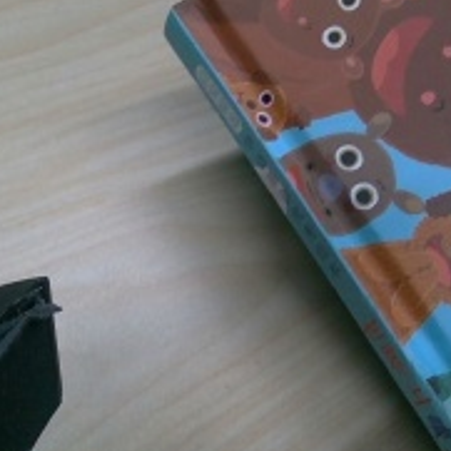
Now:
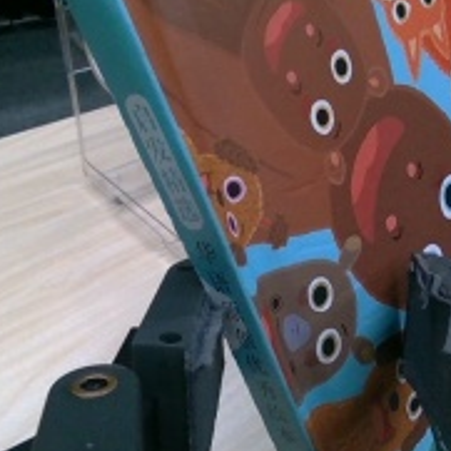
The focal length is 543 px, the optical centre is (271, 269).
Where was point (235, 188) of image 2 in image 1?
moved
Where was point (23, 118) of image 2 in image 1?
out of view
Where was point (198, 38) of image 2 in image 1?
moved
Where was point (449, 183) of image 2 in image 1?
moved
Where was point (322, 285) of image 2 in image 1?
moved
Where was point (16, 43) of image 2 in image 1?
out of view
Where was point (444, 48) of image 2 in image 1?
out of view
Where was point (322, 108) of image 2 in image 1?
moved
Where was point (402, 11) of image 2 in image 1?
out of view
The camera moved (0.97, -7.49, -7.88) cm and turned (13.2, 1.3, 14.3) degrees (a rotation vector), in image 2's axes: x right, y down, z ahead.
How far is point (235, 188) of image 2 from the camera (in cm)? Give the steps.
Match in image 1: it moved, so can't triangulate
Depth by eye ≈ 7.6 cm
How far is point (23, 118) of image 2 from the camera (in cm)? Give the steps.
Match in image 1: out of view, so can't triangulate
Depth by eye ≈ 160.1 cm
